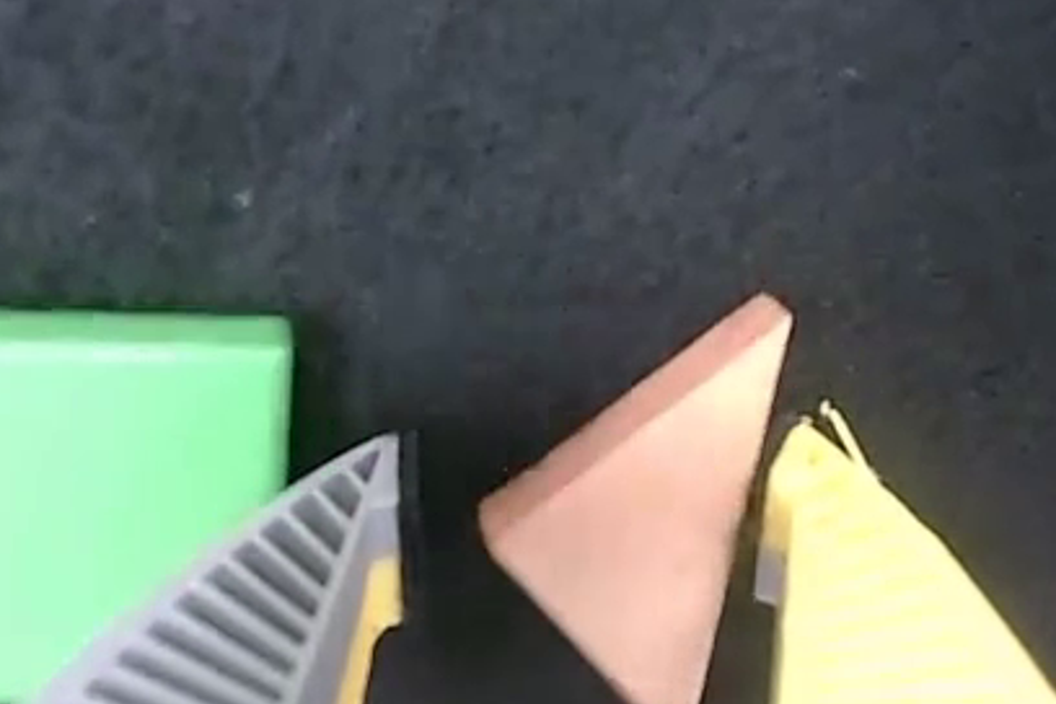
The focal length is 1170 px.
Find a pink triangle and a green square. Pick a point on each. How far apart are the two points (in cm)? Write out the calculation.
Pink triangle: pixel (643, 498), depth ≈ 11.5 cm
Green square: pixel (68, 498), depth ≈ 10.8 cm
Offset across the image ≈ 5.4 cm
Depth offset = 11.5 − 10.8 = 0.7 cm
Straight-line distance = √(offset across the image² + depth offset²) = √(5.4² + 0.7²) = 5.4 cm
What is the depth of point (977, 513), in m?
0.127
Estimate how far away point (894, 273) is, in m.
0.117
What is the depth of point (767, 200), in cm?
11.3
